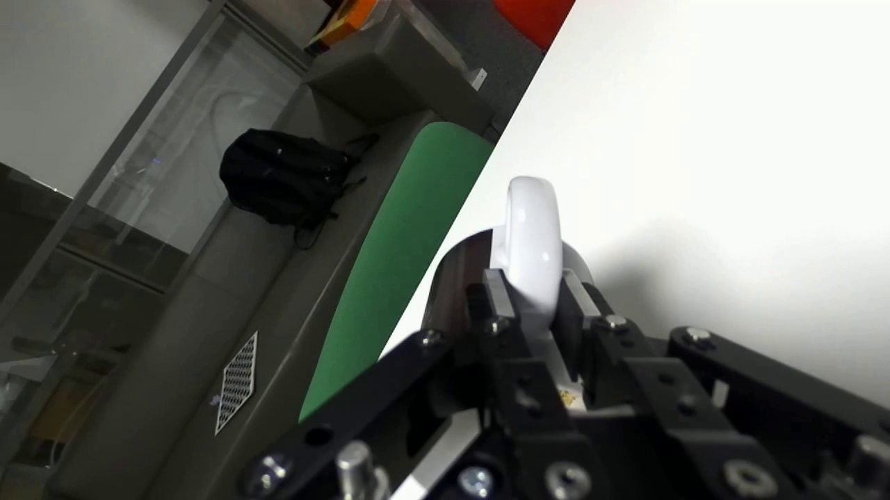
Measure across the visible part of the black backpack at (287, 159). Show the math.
Actual size ≈ 46.4 cm
Endpoints: (243, 134), (344, 193)
Size in the image = sqrt((344 - 243)^2 + (193 - 134)^2) = 117 px
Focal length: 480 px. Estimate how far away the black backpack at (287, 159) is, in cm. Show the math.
Depth = focal length * actual size / size in the image = 480 * 46.4 / 117 = 190.4 cm
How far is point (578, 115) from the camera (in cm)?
48.4
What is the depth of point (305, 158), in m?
1.788
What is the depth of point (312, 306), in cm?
143.4
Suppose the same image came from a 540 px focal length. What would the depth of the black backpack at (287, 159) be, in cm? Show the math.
Depth = focal length * actual size / size in the image = 540 * 46.4 / 117 = 214.2 cm
